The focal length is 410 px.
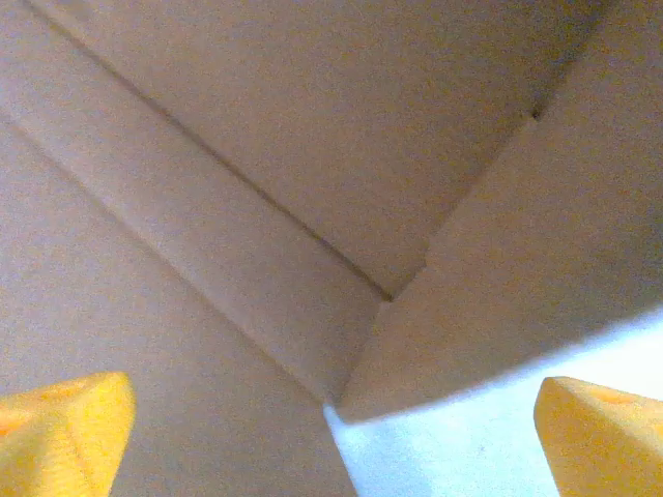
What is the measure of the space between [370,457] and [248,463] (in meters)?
0.043

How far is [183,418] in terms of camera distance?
0.141m

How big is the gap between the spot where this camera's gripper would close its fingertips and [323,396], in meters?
0.061

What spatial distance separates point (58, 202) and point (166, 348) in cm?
8.0

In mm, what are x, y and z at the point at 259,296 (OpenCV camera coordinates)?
(-28, 19, 164)

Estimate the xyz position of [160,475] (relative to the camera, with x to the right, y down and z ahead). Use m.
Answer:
(-0.056, 0.075, 0.133)

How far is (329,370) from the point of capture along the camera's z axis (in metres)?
0.156

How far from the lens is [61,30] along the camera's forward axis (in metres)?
0.212

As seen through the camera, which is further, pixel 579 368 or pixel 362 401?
pixel 579 368

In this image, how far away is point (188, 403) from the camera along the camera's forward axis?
0.144m

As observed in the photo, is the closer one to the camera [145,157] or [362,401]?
[362,401]

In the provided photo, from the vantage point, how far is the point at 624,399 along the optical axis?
0.078m

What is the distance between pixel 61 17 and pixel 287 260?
0.605 feet

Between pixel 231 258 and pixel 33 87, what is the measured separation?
0.132m

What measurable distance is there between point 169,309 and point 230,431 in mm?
51

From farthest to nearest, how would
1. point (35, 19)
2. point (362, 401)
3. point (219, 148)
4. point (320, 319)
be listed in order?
point (35, 19), point (219, 148), point (320, 319), point (362, 401)

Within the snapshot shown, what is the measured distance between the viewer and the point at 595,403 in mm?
75

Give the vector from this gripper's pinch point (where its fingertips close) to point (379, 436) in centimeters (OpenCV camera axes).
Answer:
(1.7, 3.4, 5.3)

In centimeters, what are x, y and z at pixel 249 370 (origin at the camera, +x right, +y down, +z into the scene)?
(-3.0, 4.5, 15.2)

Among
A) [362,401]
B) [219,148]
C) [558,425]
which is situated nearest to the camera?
[558,425]

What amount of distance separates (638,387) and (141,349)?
0.662 feet

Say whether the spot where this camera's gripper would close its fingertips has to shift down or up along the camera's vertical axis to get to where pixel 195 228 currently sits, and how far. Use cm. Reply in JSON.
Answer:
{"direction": "up", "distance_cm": 4.2}

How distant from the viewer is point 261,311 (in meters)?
0.162

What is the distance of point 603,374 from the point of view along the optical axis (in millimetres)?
170

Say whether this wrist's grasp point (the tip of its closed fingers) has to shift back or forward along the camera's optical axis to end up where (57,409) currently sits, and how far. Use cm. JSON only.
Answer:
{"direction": "back", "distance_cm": 2.2}

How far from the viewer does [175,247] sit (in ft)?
0.552

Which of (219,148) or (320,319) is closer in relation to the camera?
(320,319)
